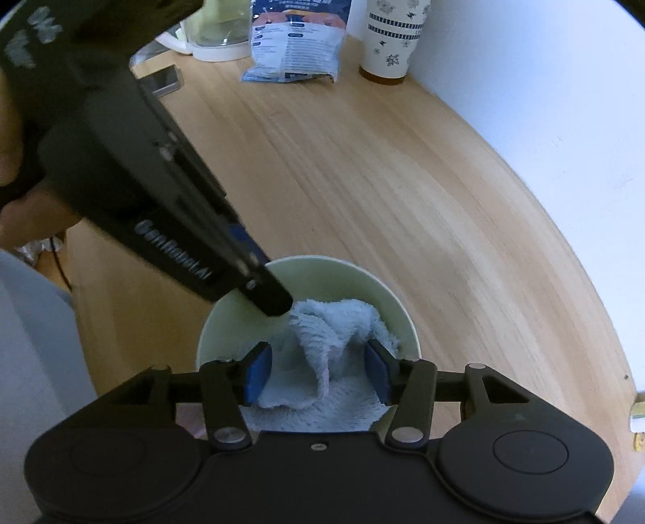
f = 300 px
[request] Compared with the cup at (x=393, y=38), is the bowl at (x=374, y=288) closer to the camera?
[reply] yes
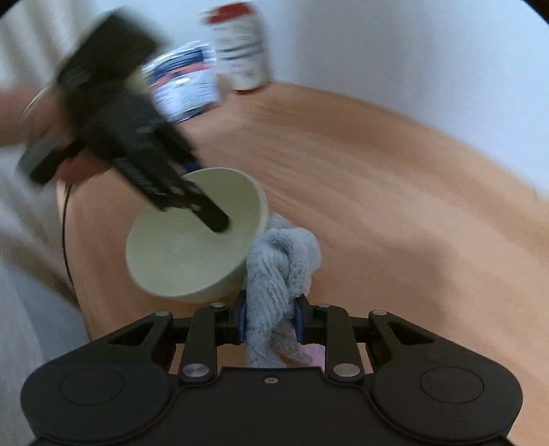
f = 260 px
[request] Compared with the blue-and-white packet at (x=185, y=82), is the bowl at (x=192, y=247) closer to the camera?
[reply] yes
